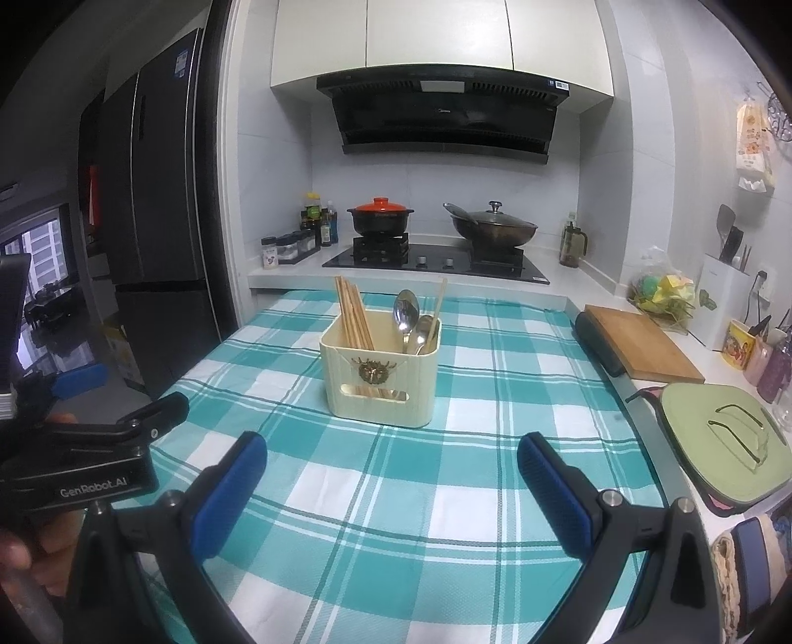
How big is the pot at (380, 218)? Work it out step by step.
Actual size ≈ 20.1 cm
Edge pixels: (352, 216), (408, 216)
Size in pixels = 408 - 352 = 56 px
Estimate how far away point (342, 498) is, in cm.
31.8
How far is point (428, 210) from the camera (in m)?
1.26
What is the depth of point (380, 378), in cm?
38.8
